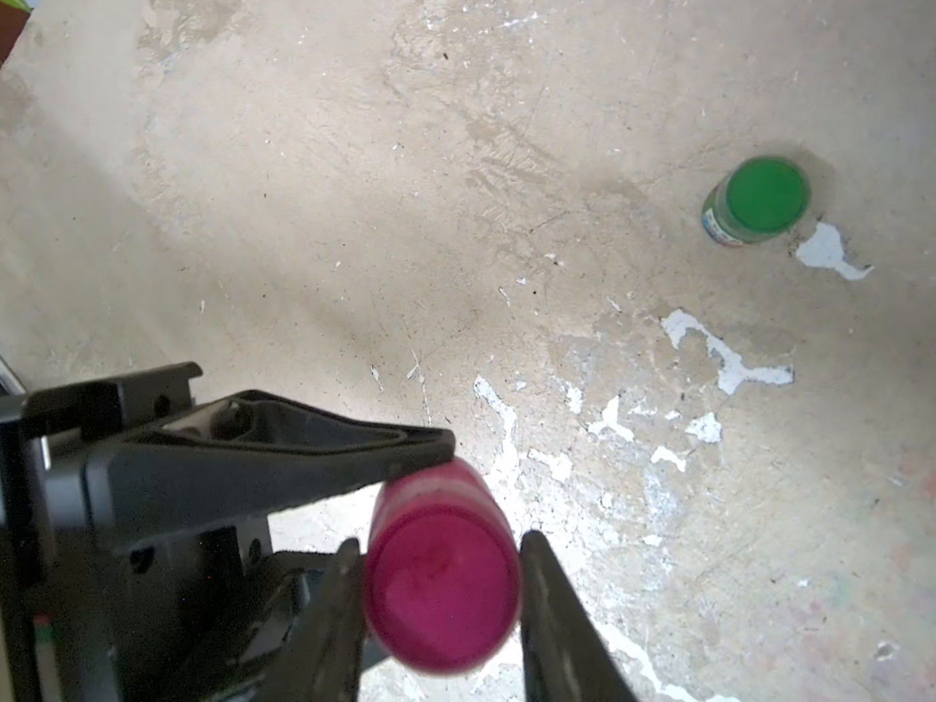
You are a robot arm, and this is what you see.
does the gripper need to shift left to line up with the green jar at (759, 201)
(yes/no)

No

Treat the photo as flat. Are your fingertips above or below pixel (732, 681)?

Above

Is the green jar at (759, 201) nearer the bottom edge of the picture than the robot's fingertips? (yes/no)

No

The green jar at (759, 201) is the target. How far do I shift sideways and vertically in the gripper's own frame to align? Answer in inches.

Right by 5.5 in, up by 1.5 in

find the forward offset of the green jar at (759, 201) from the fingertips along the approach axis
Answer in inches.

Around 5.2 in

